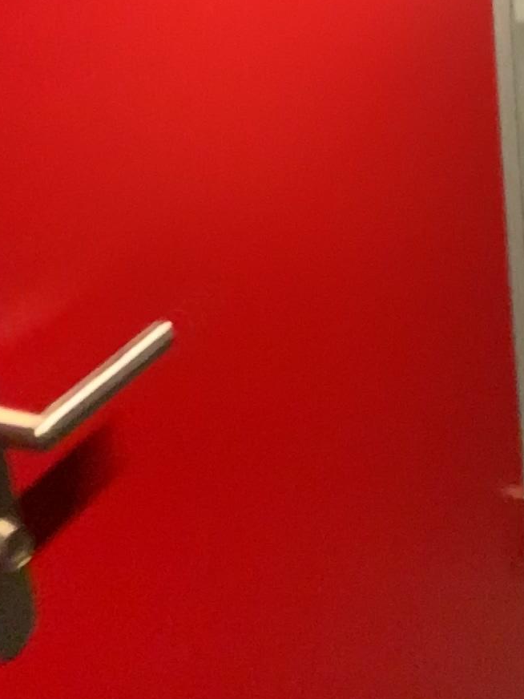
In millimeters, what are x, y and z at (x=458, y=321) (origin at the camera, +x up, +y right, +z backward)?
(30, 211, -1388)

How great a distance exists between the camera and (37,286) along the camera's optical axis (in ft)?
2.48

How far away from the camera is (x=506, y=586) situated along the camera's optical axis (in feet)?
5.29

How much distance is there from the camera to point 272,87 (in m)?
0.98

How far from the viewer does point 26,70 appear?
720 mm

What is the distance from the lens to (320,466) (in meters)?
1.12

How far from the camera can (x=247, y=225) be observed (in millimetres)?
969

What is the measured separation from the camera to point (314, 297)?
108 cm

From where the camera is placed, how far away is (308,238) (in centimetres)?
106

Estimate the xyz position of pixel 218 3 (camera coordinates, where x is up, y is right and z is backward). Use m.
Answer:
(0.24, -0.03, -0.89)

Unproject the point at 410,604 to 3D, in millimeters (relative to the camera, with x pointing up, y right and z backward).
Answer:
(-252, 148, -1335)

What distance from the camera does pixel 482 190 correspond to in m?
1.42

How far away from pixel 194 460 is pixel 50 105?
303mm
